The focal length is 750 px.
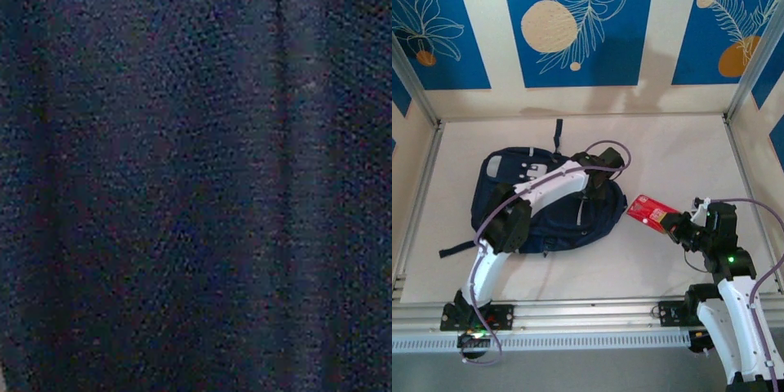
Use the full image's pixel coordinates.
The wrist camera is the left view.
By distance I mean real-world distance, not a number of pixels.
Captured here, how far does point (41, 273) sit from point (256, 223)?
0.03 m

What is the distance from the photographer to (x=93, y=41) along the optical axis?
9.4 centimetres

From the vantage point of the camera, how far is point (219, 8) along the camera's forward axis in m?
0.09

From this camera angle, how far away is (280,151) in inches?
3.55

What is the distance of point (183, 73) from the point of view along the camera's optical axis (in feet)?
0.31

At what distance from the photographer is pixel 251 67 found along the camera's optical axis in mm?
92

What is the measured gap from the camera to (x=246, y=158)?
0.09 meters

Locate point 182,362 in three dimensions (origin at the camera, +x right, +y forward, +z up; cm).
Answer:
(-0.2, 9.4, -2.1)

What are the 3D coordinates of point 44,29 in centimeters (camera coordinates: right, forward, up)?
(-1.9, 9.3, 2.1)

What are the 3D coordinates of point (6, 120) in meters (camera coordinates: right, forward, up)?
(-0.022, 0.086, 0.009)

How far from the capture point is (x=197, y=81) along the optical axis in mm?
94

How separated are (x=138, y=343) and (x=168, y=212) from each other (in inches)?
0.67

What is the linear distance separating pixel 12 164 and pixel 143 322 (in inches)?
1.02

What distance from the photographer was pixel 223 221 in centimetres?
9.2

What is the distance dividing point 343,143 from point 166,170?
0.087ft

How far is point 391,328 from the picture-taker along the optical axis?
104 millimetres
